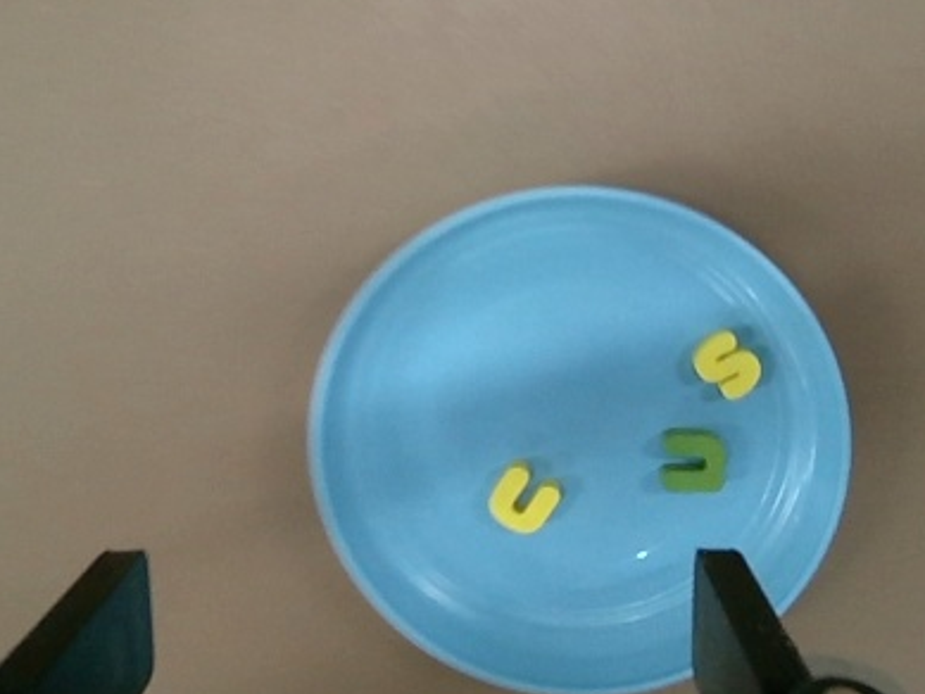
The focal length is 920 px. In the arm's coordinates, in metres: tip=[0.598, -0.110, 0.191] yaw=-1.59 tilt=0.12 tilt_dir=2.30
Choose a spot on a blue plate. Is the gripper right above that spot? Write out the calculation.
Blue plate: at (524, 331)
Going straight down, the gripper lands at: (499, 301)
Gap right in the image ≈ 0.009 m
Gap up in the image ≈ -0.012 m
Image right, in the arm's axes = (cos(yaw), sin(yaw)) = (cos(-1.59), sin(-1.59)) = (-0.019, -1.000)
Image up, in the arm's axes = (-sin(yaw), cos(yaw)) = (1.000, -0.019)
Move = gap right × image right + gap up × image up = 0.009 × (-0.019, -1.000) + (-0.012) × (1.000, -0.019) = (-0.012, -0.009) m
New position = tip + move = (0.598, -0.110) + (-0.012, -0.009) = (0.586, -0.119) m
Length of the move = √((-0.012)² + (-0.009)²) = 0.015 m
Lined up (within 0.02 m)? 0.015 < 0.02, so yes
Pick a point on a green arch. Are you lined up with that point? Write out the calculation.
Green arch: at (690, 462)
Going straight down, the gripper lands at: (499, 301)
Gap right in the image ≈ 0.073 m
Gap up in the image ≈ -0.064 m
Image right, in the arm's axes = (cos(yaw), sin(yaw)) = (cos(-1.59), sin(-1.59)) = (-0.019, -1.000)
Image up, in the arm's axes = (-sin(yaw), cos(yaw)) = (1.000, -0.019)
Move = gap right × image right + gap up × image up = 0.073 × (-0.019, -1.000) + (-0.064) × (1.000, -0.019) = (-0.065, -0.072) m
New position = tip + move = (0.598, -0.110) + (-0.065, -0.072) = (0.533, -0.182) m
Length of the move = √((-0.065)² + (-0.072)²) = 0.097 m
Lined up (within 0.02 m)? 0.097 ≥ 0.02, so no
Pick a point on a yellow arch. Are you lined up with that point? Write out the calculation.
Yellow arch: at (521, 509)
Going straight down, the gripper lands at: (499, 301)
Gap right in the image ≈ 0.009 m
Gap up in the image ≈ -0.082 m
Image right, in the arm's axes = (cos(yaw), sin(yaw)) = (cos(-1.59), sin(-1.59)) = (-0.019, -1.000)
Image up, in the arm's axes = (-sin(yaw), cos(yaw)) = (1.000, -0.019)
Move = gap right × image right + gap up × image up = 0.009 × (-0.019, -1.000) + (-0.082) × (1.000, -0.019) = (-0.082, -0.007) m
New position = tip + move = (0.598, -0.110) + (-0.082, -0.007) = (0.516, -0.117) m
Length of the move = √((-0.082)² + (-0.007)²) = 0.082 m
Lined up (within 0.02 m)? 0.082 ≥ 0.02, so no
